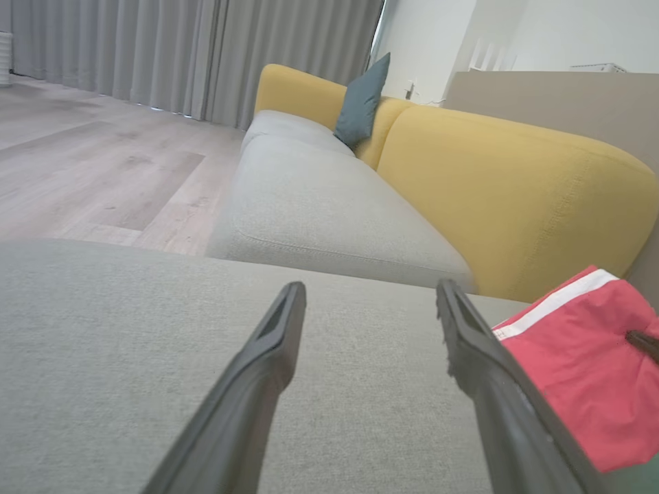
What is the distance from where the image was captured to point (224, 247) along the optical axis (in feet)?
2.054

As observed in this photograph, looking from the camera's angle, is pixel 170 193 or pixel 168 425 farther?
pixel 170 193

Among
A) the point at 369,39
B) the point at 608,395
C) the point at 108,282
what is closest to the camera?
the point at 608,395

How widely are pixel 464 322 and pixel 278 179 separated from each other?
2.731 feet

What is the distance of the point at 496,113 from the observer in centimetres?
134.2

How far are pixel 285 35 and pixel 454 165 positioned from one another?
3000mm

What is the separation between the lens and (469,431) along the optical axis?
25.6 cm

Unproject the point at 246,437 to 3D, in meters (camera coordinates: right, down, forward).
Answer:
(-0.015, 0.035, 0.062)

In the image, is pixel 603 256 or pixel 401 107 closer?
pixel 603 256

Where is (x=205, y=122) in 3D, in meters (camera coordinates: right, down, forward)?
(-1.182, -1.199, 3.421)

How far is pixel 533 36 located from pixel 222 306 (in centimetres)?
198.2

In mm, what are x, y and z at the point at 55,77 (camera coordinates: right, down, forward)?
(-2402, -1493, 3166)

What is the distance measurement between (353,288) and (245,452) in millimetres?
389

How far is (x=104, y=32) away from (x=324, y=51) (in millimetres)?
1908

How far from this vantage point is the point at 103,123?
2371 mm

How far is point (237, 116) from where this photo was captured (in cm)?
351.1

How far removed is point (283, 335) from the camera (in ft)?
0.273

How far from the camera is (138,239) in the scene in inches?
45.30

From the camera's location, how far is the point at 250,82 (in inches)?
134.12

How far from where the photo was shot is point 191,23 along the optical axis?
123.38 inches

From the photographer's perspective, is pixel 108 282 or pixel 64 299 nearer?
pixel 64 299

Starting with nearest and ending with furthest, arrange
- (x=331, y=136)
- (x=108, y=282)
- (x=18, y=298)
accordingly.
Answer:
(x=18, y=298) < (x=108, y=282) < (x=331, y=136)

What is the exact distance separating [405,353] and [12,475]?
28.6 cm
